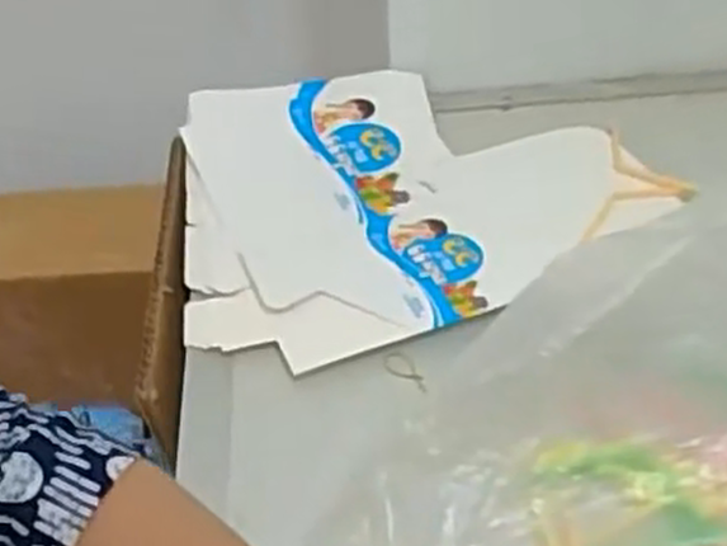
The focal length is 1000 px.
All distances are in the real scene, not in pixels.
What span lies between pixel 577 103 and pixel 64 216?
42.3 cm

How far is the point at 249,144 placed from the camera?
26.74 inches

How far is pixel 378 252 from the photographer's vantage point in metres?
0.587

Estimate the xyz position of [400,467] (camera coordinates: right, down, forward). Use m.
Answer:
(0.015, 0.078, 0.401)

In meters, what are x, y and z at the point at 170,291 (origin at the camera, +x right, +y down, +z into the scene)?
(-0.112, 0.011, 0.577)

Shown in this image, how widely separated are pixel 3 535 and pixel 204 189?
1.209 ft

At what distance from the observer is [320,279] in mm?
564

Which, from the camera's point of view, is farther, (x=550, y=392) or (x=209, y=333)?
(x=209, y=333)

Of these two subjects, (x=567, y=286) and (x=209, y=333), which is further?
(x=209, y=333)

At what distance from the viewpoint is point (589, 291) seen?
0.399 m

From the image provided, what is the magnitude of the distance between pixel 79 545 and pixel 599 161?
450mm

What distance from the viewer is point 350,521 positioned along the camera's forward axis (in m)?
0.394

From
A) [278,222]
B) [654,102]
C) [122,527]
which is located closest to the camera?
[122,527]

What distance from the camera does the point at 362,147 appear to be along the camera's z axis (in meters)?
0.666

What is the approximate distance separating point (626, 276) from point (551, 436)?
71 mm

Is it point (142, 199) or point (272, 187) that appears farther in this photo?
point (142, 199)

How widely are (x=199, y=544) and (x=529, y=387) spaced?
0.518 ft

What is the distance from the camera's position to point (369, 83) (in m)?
0.711

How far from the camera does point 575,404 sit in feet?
1.324

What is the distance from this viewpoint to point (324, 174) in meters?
0.648

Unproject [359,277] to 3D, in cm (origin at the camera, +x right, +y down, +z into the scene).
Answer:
(-0.2, 0.3, 56.8)

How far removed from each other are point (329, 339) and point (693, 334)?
19.1cm

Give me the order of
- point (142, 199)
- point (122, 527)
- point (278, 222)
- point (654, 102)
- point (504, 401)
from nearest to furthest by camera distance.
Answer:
point (122, 527)
point (504, 401)
point (278, 222)
point (654, 102)
point (142, 199)
